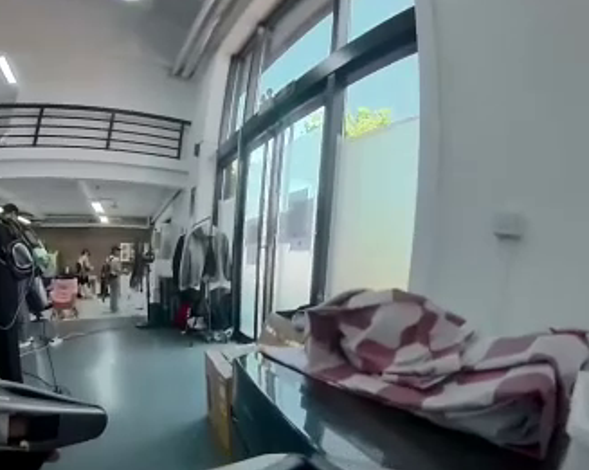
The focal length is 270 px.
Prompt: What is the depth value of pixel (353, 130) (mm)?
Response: 1975

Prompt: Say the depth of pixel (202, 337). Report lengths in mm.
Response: 3227

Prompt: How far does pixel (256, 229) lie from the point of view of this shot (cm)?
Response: 301.1

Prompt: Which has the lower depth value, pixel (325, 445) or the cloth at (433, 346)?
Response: pixel (325, 445)

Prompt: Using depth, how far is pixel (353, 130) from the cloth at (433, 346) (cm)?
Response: 186.9

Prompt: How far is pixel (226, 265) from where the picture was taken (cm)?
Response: 335.4

